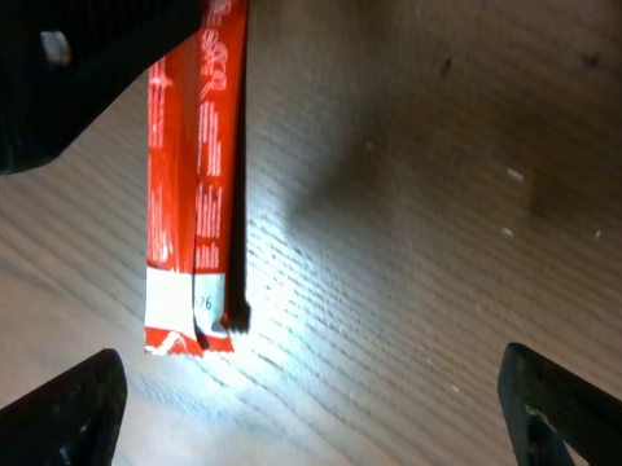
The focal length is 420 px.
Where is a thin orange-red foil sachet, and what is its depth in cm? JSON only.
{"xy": [197, 79], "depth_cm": 13.2}
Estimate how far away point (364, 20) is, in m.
0.123
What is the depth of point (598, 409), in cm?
6.4
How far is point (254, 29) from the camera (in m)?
0.130
